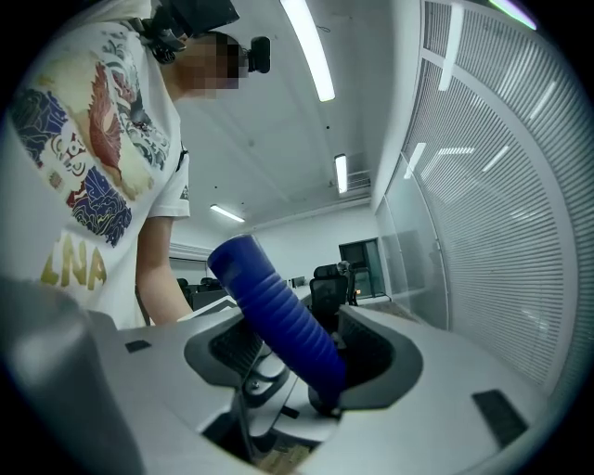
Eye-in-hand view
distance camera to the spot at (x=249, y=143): 2.43m
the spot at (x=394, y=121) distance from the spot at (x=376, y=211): 2.45m
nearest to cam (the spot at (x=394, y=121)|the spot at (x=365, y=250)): The spot at (x=394, y=121)
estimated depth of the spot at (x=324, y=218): 4.36m
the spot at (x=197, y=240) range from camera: 4.00m
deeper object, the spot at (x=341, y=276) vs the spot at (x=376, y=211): The spot at (x=376, y=211)
